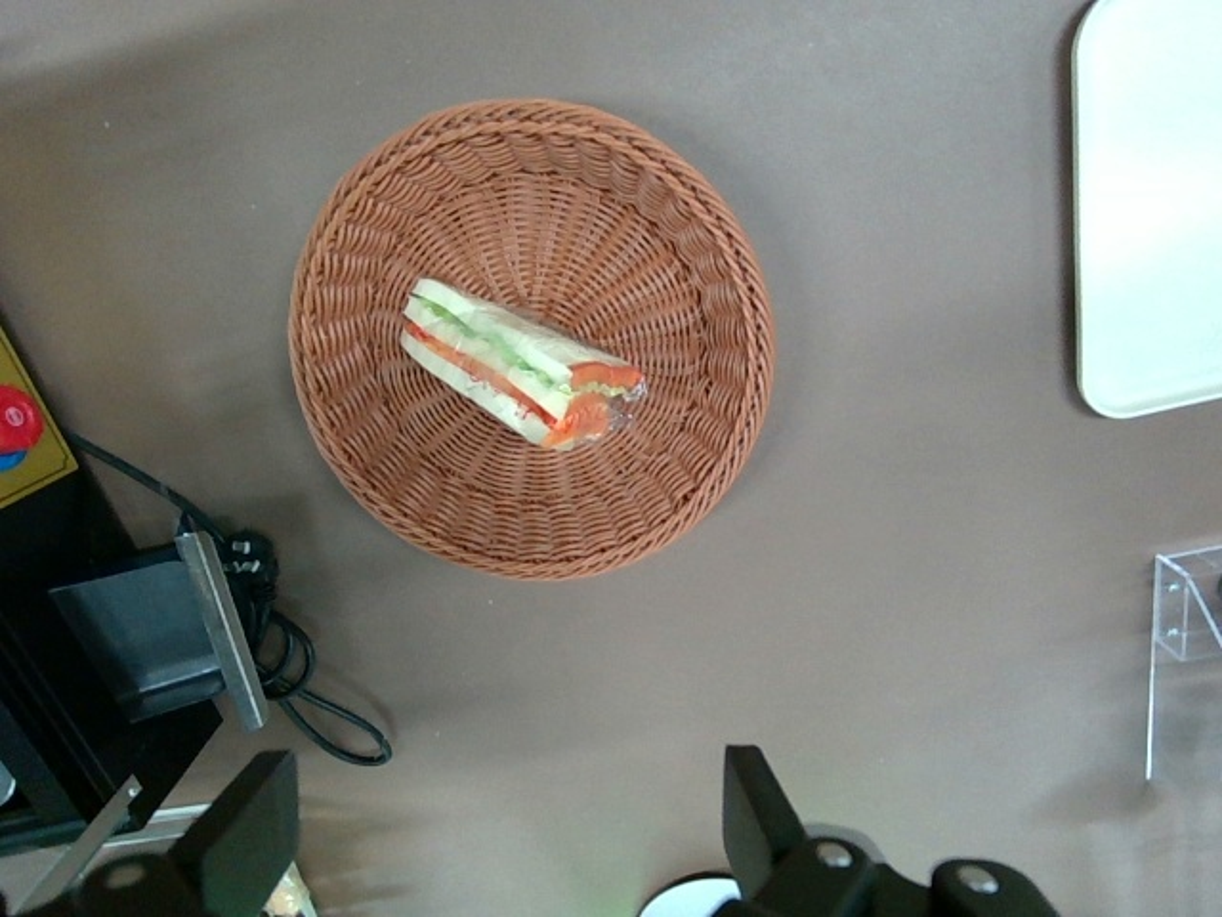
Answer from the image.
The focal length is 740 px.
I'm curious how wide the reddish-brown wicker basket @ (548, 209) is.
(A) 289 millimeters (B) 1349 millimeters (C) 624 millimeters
A
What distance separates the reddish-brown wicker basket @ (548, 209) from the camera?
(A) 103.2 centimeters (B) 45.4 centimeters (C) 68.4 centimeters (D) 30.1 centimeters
B
